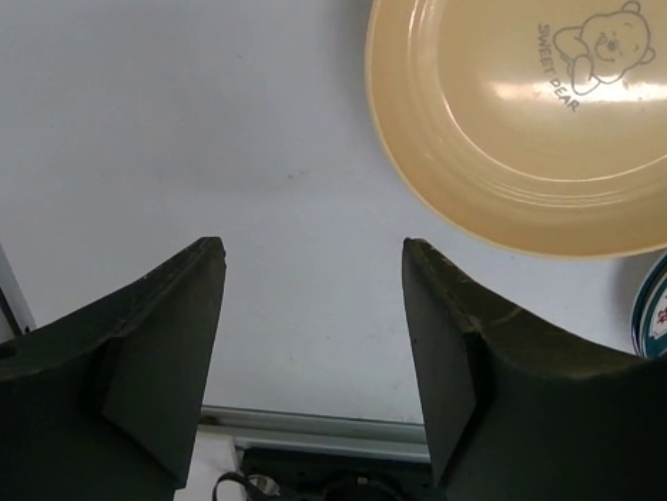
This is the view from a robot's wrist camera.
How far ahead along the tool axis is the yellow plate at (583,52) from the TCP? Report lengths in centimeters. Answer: Roughly 11.1 cm ahead of the tips.
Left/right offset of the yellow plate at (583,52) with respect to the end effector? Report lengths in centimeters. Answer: Probably 11.4 cm to the right.
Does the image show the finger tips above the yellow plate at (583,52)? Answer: No.
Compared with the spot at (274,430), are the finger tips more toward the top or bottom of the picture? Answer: The finger tips are closer to the top edge than the spot at (274,430).
